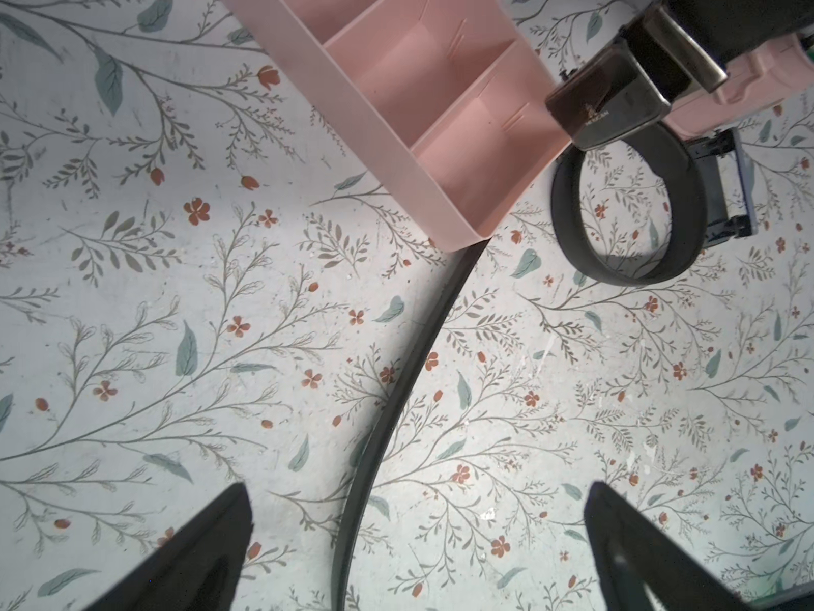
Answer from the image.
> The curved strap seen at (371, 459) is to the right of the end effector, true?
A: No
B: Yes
A: No
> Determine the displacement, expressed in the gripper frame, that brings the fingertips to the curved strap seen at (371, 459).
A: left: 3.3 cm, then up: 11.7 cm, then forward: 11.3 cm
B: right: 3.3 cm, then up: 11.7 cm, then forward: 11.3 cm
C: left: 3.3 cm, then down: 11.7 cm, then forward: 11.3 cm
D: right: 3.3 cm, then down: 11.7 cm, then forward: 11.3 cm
C: left: 3.3 cm, then down: 11.7 cm, then forward: 11.3 cm
